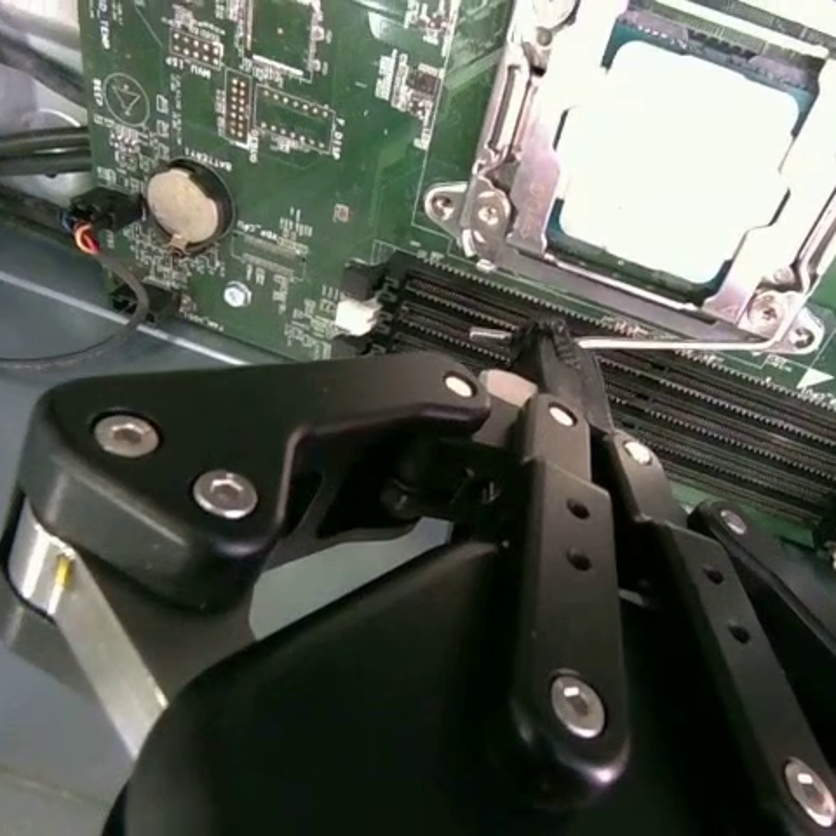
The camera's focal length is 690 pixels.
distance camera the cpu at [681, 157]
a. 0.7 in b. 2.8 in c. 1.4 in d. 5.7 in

d. 5.7 in

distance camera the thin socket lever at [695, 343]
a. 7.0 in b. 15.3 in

a. 7.0 in

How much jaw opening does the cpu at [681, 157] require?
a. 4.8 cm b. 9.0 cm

a. 4.8 cm

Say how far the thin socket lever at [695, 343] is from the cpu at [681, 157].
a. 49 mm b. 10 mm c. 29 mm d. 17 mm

a. 49 mm

